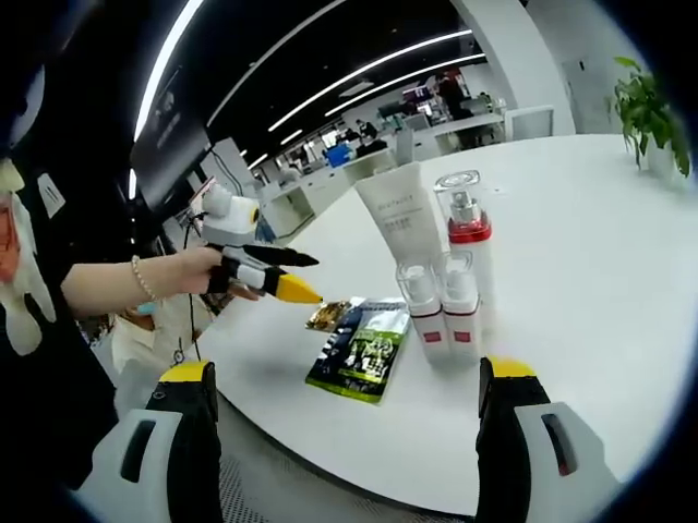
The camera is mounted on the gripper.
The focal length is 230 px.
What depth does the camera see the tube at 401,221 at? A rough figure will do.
0.20 metres

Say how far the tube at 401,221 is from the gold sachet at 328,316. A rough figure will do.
0.23 metres

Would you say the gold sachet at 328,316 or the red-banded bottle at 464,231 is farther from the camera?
the gold sachet

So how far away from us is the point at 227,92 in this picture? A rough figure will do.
2.53 metres

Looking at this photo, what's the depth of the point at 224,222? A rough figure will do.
0.26 metres

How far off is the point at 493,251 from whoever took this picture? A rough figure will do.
0.31 metres

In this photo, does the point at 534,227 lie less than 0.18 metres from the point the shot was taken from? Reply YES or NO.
NO

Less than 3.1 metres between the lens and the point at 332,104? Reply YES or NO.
NO

